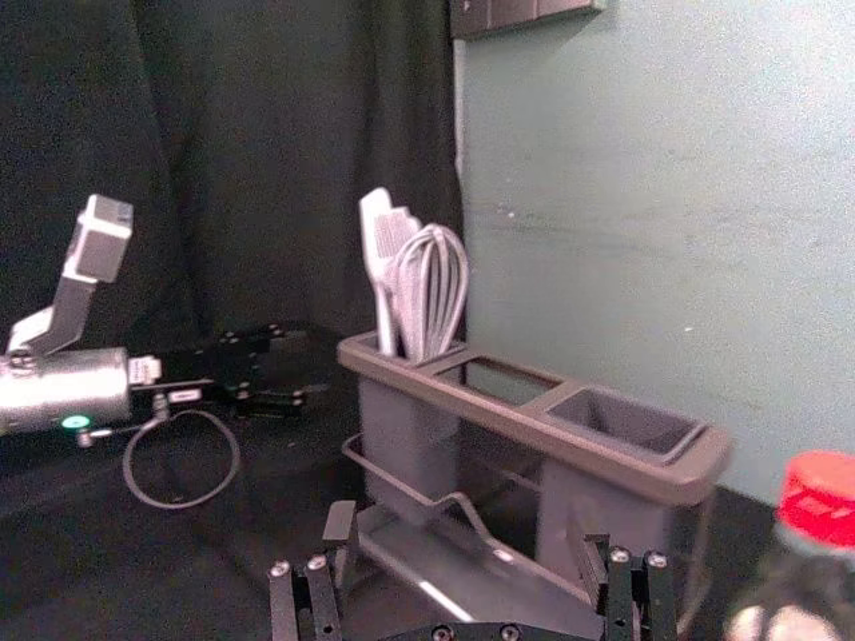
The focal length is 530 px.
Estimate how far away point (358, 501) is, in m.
0.448
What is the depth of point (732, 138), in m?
0.643
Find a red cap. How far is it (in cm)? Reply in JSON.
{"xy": [818, 500], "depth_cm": 18.7}
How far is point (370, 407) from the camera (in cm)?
36.1
